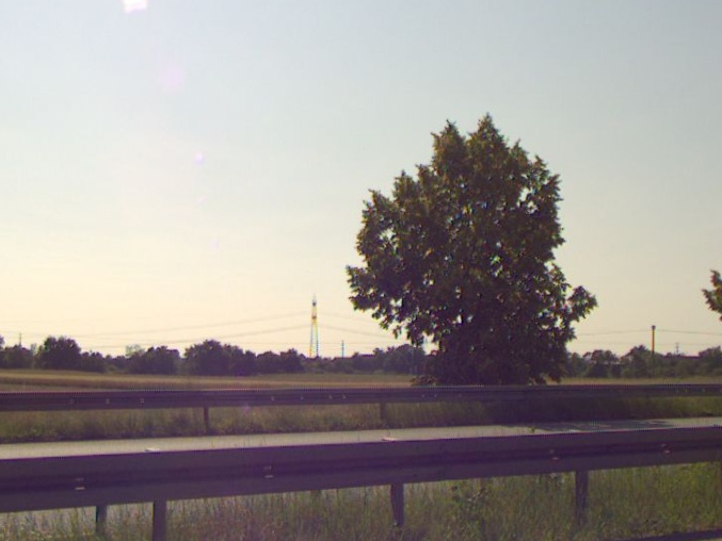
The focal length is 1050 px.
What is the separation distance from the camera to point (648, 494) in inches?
375

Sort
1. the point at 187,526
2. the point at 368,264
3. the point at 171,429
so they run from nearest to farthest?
1. the point at 187,526
2. the point at 171,429
3. the point at 368,264

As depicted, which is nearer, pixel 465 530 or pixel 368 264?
pixel 465 530

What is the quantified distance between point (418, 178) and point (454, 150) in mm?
1351

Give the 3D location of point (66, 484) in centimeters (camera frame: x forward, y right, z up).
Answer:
(599, -174, -121)

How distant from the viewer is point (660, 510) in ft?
29.4

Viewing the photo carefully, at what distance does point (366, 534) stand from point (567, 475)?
104 inches

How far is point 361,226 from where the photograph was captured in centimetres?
2841

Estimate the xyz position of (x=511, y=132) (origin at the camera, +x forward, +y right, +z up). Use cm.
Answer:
(2827, 383, 344)

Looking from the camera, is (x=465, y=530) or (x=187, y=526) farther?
(x=465, y=530)

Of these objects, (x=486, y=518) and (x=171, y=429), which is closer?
(x=486, y=518)

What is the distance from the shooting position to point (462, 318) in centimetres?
2715

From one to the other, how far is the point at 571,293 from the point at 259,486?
790 inches

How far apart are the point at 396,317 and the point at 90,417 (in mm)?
13827

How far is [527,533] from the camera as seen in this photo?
8.18 meters

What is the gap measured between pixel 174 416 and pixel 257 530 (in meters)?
11.6

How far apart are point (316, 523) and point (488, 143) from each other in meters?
21.0

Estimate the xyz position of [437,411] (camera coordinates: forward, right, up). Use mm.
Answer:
(21895, 1539, -2810)

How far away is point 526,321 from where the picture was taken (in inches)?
1045

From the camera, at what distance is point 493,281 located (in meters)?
27.6

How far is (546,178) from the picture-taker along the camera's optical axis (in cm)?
2767

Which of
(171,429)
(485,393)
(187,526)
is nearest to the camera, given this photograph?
(187,526)

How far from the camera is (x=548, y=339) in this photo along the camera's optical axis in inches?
1040
